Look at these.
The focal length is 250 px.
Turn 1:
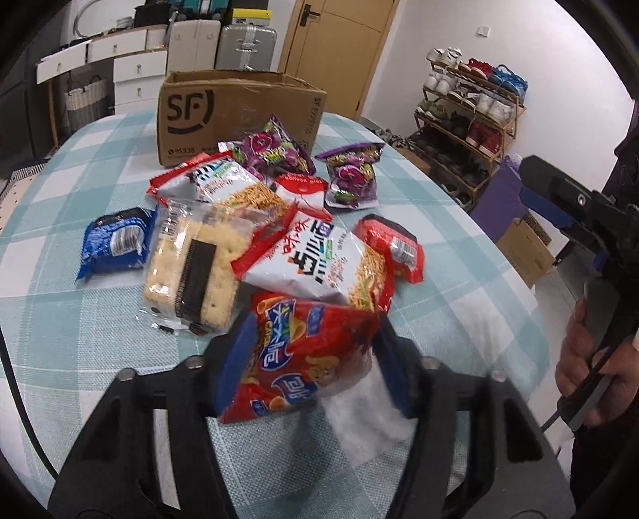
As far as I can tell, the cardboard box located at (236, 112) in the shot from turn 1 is 274 millimeters from the camera.
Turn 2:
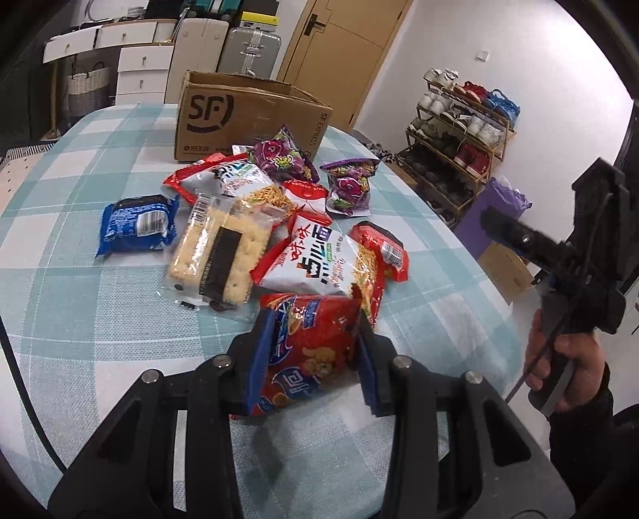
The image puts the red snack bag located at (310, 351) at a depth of 102 millimeters.
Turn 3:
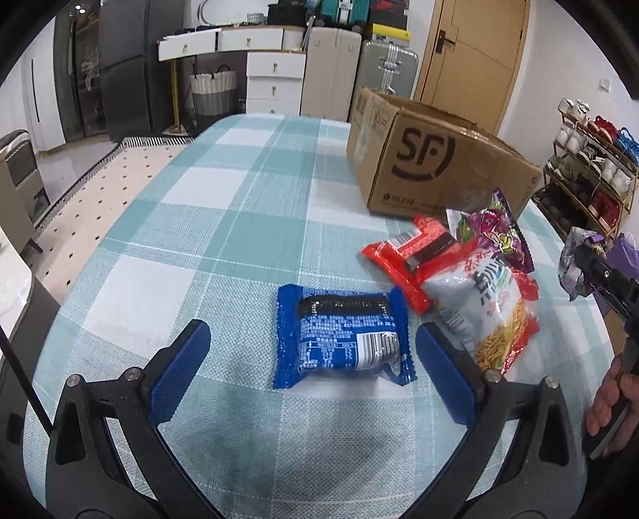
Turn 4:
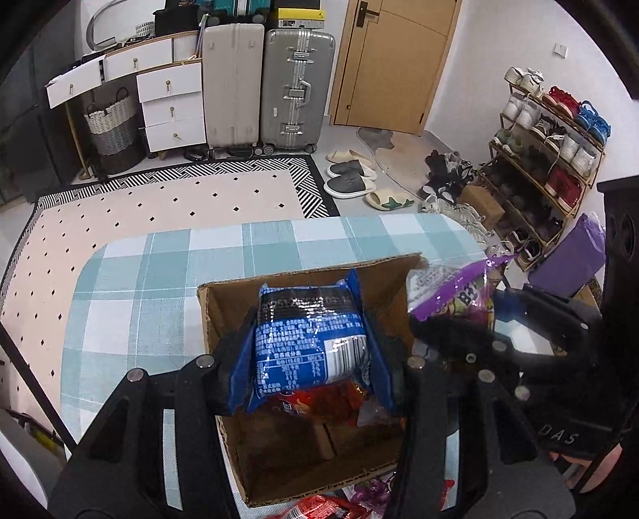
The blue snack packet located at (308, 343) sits 101 millimeters from the camera.
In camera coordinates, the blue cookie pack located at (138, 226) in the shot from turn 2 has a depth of 173 millimeters.
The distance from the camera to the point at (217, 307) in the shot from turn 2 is 179 millimeters.
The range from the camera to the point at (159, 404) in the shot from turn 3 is 57 millimeters.
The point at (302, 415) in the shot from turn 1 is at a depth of 135 millimeters.
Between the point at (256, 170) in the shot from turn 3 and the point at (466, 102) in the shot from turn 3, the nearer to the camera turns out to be the point at (256, 170) in the shot from turn 3.
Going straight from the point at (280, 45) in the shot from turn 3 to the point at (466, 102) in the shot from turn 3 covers 2271 millimeters.
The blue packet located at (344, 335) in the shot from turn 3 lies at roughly 147 millimeters from the camera.
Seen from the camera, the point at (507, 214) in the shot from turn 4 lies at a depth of 1437 millimeters.
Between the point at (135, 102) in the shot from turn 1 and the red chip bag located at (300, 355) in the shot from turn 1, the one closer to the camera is the red chip bag located at (300, 355) in the shot from turn 1.
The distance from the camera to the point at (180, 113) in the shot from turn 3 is 1931 millimeters.
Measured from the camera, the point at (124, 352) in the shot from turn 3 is 136 millimeters away.
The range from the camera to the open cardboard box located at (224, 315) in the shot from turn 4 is 220 millimeters.
